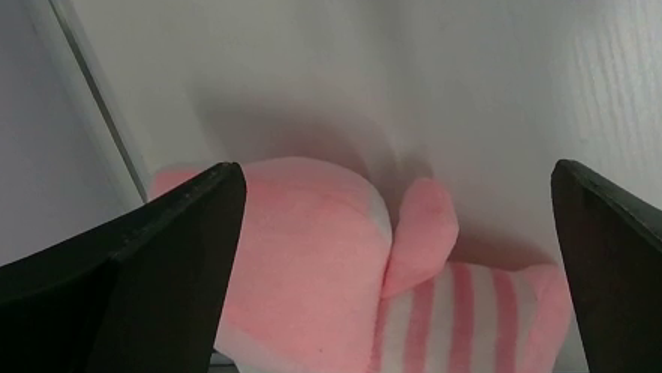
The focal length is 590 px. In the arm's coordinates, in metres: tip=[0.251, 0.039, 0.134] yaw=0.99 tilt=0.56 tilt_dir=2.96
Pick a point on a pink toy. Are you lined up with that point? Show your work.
Pink toy: pixel (409, 330)
Spot straight below the gripper: (463, 52)
Gap right in the picture: about -0.011 m
Gap up in the picture: about -0.103 m
Picture right, in the arm's axes = (cos(yaw), sin(yaw)) = (cos(0.99), sin(0.99)) = (0.549, 0.836)
Picture up, in the arm's axes = (-sin(yaw), cos(yaw)) = (-0.836, 0.549)
Move = gap right * picture right + gap up * picture up = -0.011 * (0.549, 0.836) + (-0.103) * (-0.836, 0.549) = (0.080, -0.066) m
Goal = tip + move = (0.251, 0.039) + (0.080, -0.066) = (0.331, -0.027) m
Distance to move = sqrt(0.080^2 + (-0.066)^2) = 0.104 m
Lined up (within 0.02 m)? 0.104 >= 0.02, so no
